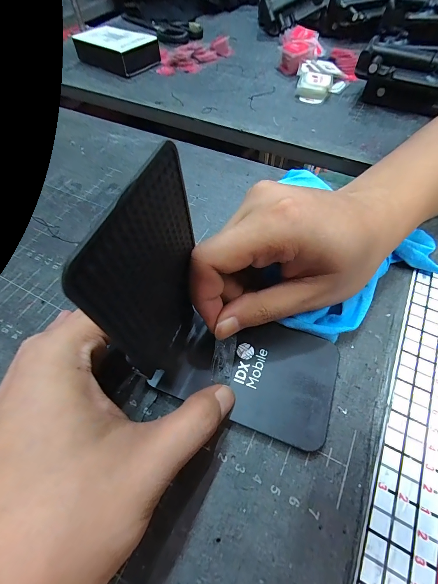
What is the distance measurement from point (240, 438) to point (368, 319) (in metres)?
0.12

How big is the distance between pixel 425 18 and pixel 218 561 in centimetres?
54.5

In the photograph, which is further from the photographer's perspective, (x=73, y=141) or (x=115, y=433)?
(x=73, y=141)

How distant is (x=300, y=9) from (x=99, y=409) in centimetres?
64.9

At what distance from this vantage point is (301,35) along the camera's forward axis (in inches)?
16.98

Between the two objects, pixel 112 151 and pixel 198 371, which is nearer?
pixel 198 371

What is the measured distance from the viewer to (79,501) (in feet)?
0.29

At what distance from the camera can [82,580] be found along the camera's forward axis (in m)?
0.08

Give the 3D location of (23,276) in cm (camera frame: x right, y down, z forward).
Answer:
(-15.5, -1.2, 21.8)

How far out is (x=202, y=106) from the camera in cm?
35.1

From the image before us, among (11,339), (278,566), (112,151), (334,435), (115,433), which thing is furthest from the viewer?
(112,151)

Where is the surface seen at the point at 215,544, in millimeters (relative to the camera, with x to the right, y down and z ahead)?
(-1, 120, 130)

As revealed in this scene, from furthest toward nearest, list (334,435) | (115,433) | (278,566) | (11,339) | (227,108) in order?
(227,108)
(11,339)
(334,435)
(278,566)
(115,433)

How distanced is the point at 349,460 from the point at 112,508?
0.12 meters

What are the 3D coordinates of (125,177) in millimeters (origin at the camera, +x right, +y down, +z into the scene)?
(-97, -118, 283)

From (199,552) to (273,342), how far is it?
0.361ft

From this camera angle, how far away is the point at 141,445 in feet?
0.35

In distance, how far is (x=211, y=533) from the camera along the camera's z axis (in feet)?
0.43

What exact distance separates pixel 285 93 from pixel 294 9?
0.23m

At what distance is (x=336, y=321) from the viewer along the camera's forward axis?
0.592 feet

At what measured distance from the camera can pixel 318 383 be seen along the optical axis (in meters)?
0.16

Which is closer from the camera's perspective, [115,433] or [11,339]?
[115,433]

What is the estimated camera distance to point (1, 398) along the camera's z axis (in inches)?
3.96
